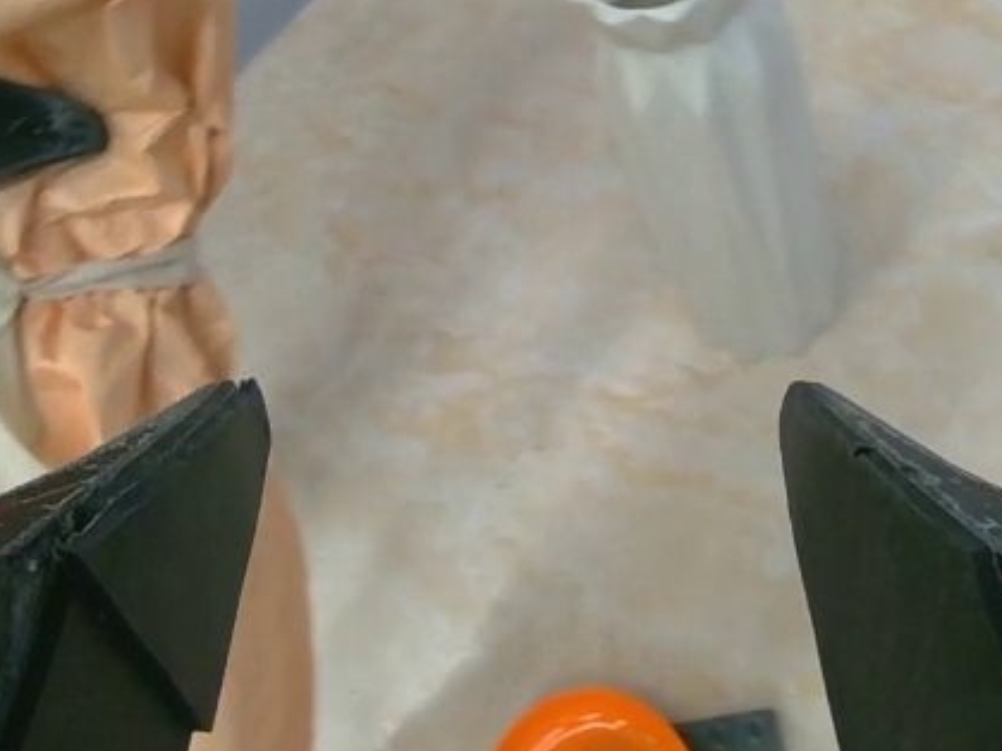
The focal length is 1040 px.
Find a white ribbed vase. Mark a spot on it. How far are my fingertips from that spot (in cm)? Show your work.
Where the fingertips would meet: pixel (513, 401), depth ~ 14.9 cm
White ribbed vase: pixel (699, 49), depth ~ 36.2 cm
Ahead = object depth - fingertip depth = 36.2 - 14.9 = 21.3 cm
Right of the fingertips ~ 5.9 cm
Down from the fingertips ~ -9.4 cm
Straight-line distance = sqrt(ahead**2 + right**2 + down**2) = sqrt(21.3**2 + 5.9**2 + (-9.4)**2) = 24.0 cm
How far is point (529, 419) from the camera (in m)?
0.55
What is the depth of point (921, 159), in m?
0.56
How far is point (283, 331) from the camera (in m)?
0.64
